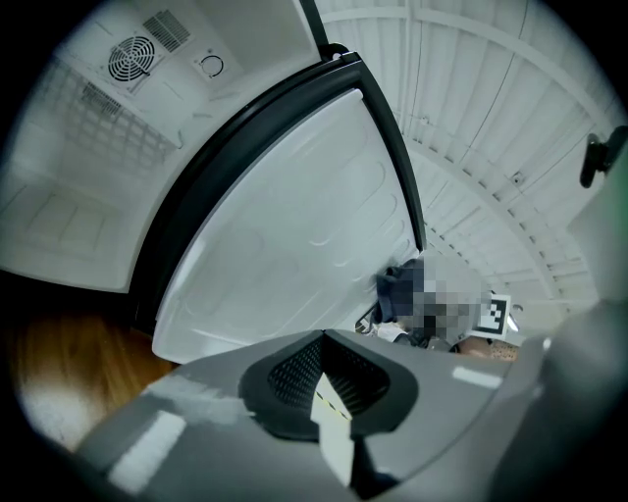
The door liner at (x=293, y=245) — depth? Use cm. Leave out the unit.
17.9

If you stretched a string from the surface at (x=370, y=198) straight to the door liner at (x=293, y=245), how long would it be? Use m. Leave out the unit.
0.123

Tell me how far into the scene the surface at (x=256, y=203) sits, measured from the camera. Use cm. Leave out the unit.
13.8

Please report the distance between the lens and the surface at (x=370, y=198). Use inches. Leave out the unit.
7.6

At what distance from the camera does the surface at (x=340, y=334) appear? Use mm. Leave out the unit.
94

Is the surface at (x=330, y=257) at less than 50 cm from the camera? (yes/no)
yes

